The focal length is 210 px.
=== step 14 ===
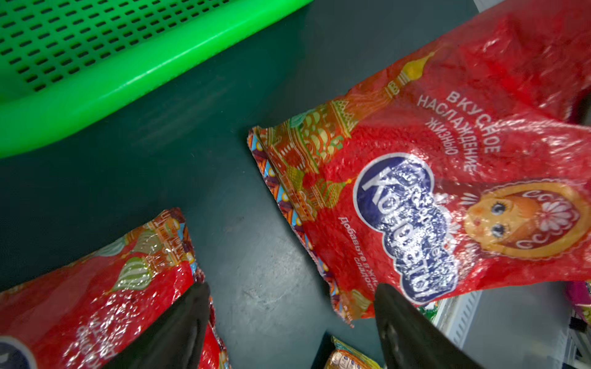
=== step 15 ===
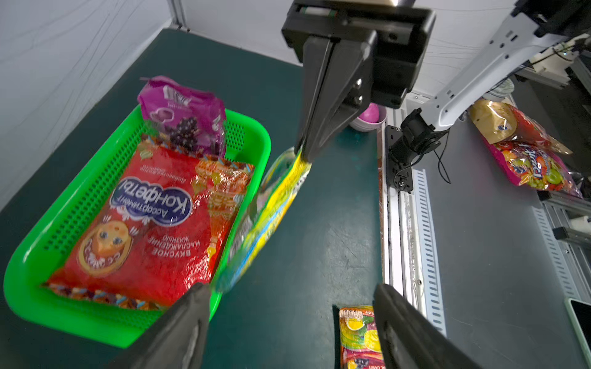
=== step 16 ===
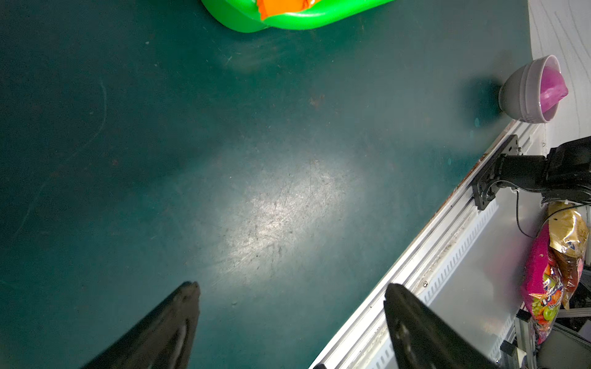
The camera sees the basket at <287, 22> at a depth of 112 millimetres.
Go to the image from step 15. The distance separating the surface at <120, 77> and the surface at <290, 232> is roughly 574 millimetres.
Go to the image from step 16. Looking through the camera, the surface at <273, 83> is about 202 millimetres away.
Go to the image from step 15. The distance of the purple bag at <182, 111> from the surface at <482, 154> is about 853 millimetres.
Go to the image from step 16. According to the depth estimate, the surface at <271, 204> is 212 millimetres from the camera.
